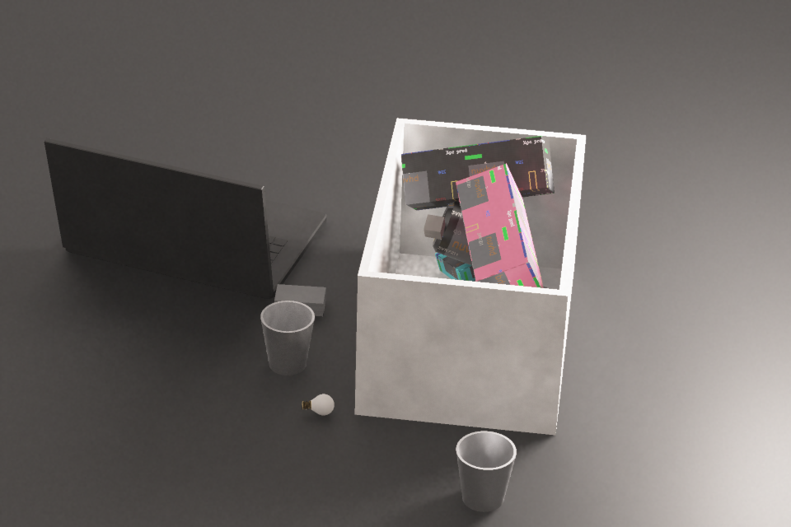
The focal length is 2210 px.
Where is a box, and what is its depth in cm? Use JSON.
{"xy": [463, 162], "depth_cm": 294.8}
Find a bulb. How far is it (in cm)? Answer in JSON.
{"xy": [320, 404], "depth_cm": 284.0}
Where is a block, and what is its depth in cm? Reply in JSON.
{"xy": [434, 226], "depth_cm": 291.1}
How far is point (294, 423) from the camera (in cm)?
284.1
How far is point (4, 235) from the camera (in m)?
3.172
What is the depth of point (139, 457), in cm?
277.8
